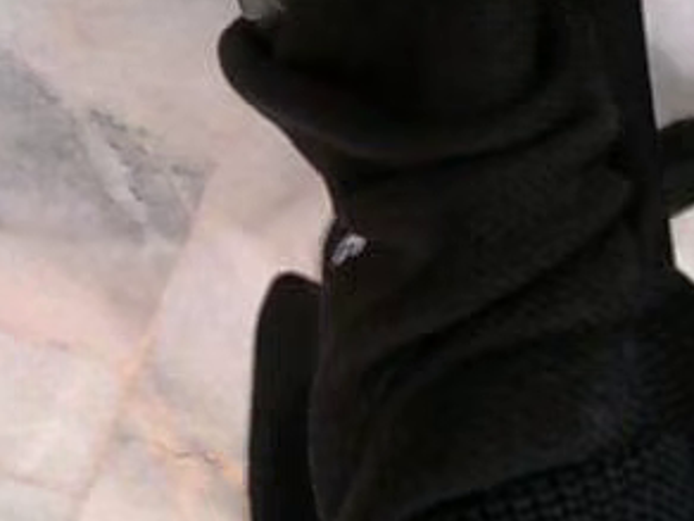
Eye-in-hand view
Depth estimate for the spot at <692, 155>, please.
About 27.7in from the camera.
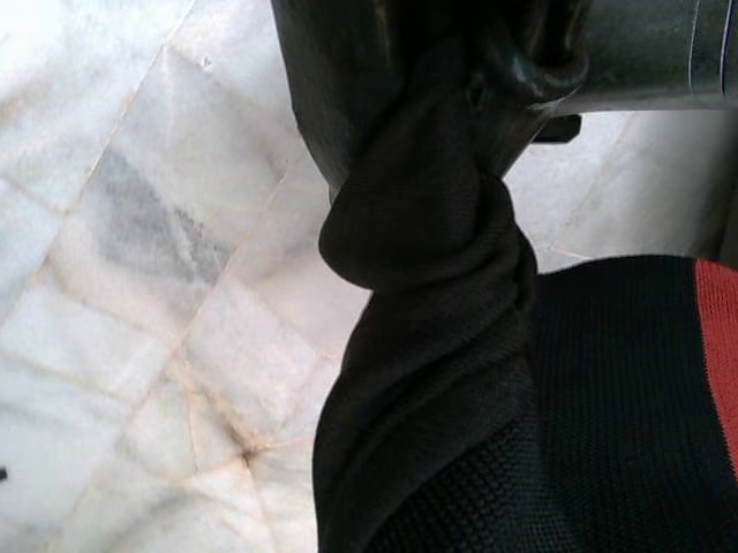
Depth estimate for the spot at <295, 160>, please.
About 28.1in from the camera.
